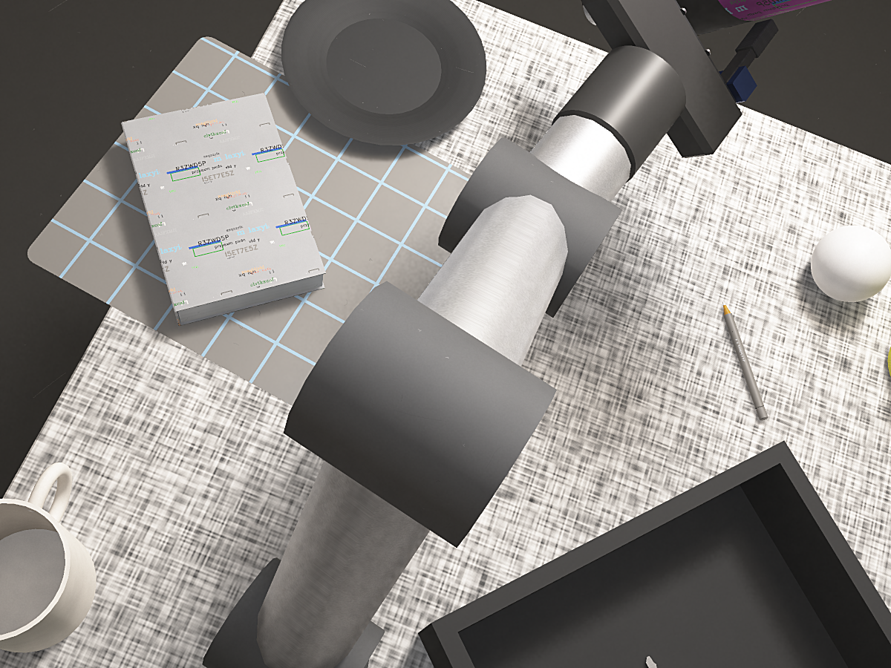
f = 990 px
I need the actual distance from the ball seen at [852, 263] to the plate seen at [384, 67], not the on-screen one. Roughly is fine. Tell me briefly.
Best guess: 443 mm.
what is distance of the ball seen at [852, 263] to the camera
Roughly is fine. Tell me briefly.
Roughly 830 mm from the viewpoint.
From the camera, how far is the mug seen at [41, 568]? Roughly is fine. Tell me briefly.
I'd say 701 mm.
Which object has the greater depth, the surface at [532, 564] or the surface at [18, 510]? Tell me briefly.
Farther: the surface at [532, 564]
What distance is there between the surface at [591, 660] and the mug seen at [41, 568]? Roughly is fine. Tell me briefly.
roughly 403 mm
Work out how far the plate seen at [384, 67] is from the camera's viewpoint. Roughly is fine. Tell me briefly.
Roughly 902 mm from the viewpoint.
